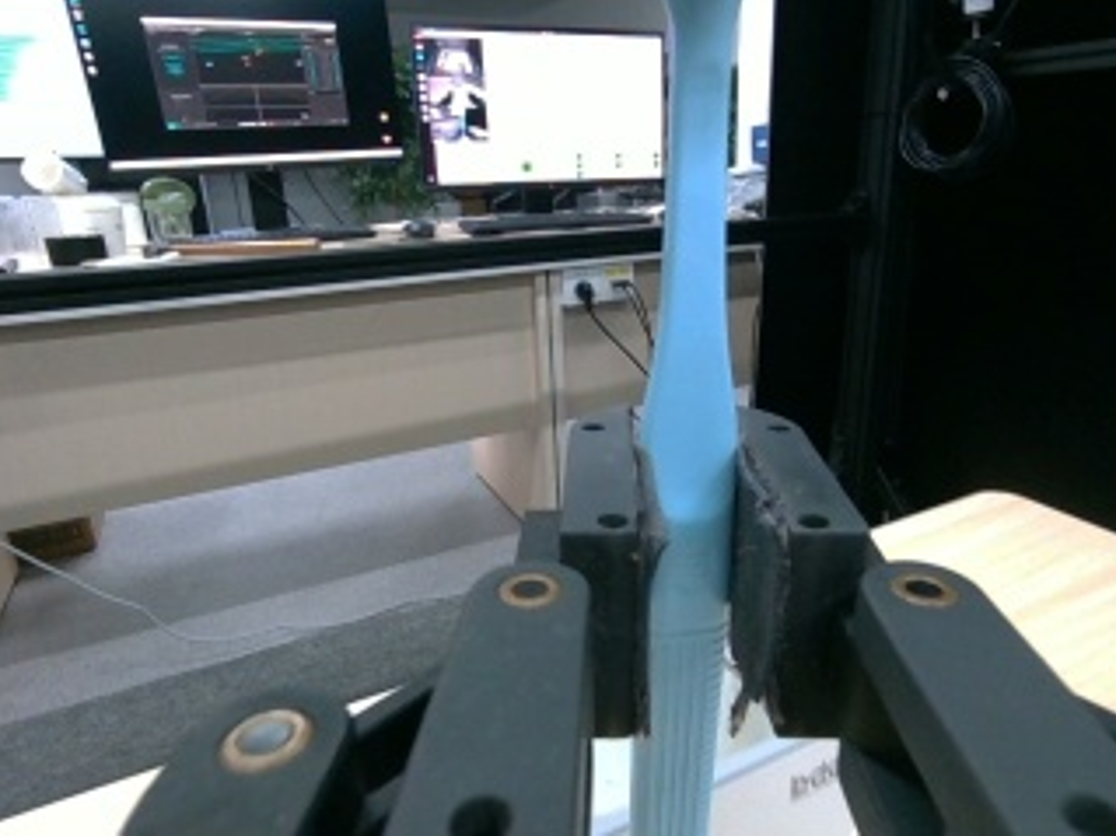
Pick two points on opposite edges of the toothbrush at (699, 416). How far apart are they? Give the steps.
Physical size ≈ 1.1 cm
Opposite edges: (642, 415), (736, 417)
Size in the image = √((736 − 642)² + (417 − 415)²) = 94 px
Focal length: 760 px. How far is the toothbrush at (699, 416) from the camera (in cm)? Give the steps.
Depth = focal length × physical size / size in the image = 760 × 1.1 / 94 = 8.9 cm
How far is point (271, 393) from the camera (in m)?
1.398
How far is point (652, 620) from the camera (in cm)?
9.5
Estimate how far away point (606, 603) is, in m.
0.079
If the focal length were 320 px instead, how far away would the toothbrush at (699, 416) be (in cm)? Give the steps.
Depth = focal length × physical size / size in the image = 320 × 1.1 / 94 = 3.7 cm
